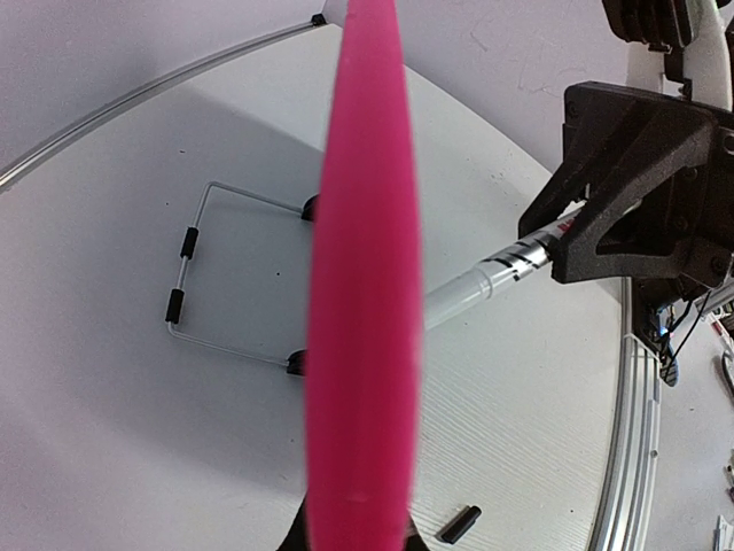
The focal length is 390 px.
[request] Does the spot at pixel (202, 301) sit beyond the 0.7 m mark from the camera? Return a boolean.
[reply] False
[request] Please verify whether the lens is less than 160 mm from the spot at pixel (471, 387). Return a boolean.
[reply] False
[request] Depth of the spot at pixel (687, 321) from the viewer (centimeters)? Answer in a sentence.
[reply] Measured from the camera, the spot at pixel (687, 321) is 60.3 cm away.
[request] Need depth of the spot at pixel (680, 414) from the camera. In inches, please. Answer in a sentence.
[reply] The spot at pixel (680, 414) lies at roughly 17.7 in from the camera.
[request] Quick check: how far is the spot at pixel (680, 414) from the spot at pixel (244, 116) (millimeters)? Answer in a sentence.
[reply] The estimated distance from the spot at pixel (244, 116) to the spot at pixel (680, 414) is 780 mm.
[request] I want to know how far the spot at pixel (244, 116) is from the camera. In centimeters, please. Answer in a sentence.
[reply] The spot at pixel (244, 116) lies at roughly 43.4 cm from the camera.
